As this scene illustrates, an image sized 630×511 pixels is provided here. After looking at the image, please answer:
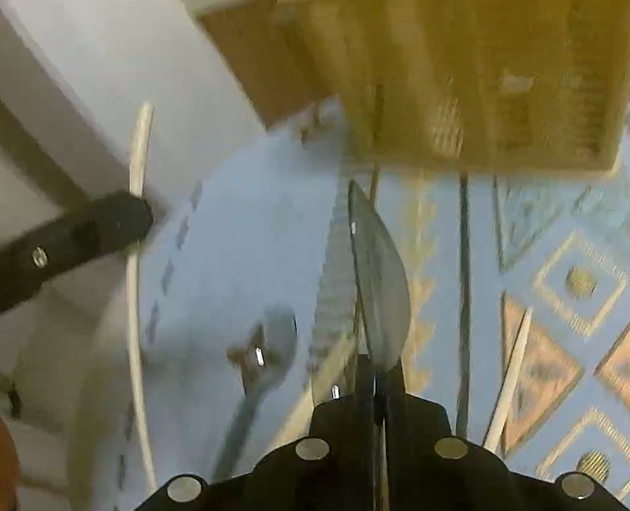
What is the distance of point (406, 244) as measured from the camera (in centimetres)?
24.9

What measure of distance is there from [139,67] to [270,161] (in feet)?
1.163

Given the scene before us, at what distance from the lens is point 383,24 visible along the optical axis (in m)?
0.183

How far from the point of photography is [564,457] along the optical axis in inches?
5.81

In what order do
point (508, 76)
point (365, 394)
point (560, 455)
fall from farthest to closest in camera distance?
1. point (508, 76)
2. point (560, 455)
3. point (365, 394)

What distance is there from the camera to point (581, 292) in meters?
0.185

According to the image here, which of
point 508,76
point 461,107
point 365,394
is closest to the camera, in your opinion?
point 365,394

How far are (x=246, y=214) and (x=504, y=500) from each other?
29.7cm

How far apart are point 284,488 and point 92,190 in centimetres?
84.8

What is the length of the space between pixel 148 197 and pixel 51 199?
37.2 cm

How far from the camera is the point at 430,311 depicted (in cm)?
21.9

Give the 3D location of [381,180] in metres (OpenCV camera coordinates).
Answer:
(0.047, -0.054, 0.286)

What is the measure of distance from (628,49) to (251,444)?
0.975 feet

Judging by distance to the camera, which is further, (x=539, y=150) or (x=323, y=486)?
(x=539, y=150)

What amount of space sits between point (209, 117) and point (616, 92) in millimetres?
637

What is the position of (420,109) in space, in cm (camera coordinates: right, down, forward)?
(6.1, -8.9, 22.9)

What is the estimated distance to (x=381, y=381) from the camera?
0.103m

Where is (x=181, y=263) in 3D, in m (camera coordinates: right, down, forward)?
(-0.114, 0.006, 0.335)

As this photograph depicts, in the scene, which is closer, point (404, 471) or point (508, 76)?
point (404, 471)

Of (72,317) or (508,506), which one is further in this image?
(72,317)

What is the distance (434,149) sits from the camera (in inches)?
9.95

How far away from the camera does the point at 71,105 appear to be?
459 millimetres

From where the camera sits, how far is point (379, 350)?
117mm
